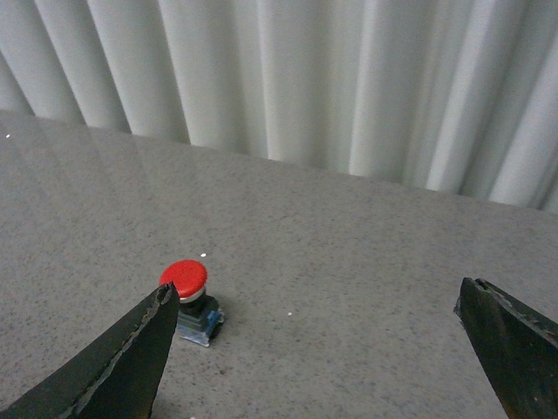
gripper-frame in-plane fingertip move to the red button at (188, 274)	left: 3 inches, down: 4 inches
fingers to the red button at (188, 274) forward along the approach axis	6 inches
